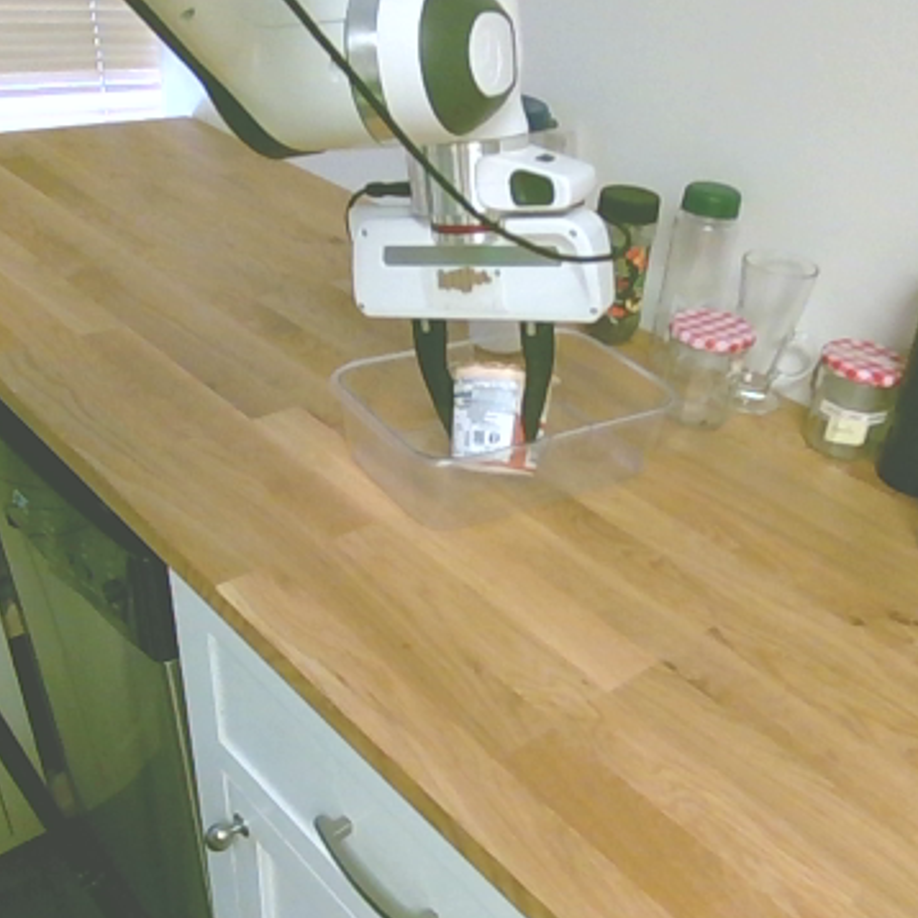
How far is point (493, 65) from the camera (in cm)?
59.2
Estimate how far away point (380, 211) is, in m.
0.734
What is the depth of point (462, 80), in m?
0.569
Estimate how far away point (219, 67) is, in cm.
57.4
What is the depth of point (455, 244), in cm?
72.3
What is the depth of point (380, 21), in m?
0.554
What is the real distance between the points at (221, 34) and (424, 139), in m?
0.124
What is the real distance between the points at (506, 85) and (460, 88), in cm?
5.1
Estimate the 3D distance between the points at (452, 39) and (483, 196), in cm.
12.5
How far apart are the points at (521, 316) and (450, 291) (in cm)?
5.6
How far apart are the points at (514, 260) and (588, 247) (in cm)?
5.9
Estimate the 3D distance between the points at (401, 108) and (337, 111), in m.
0.041
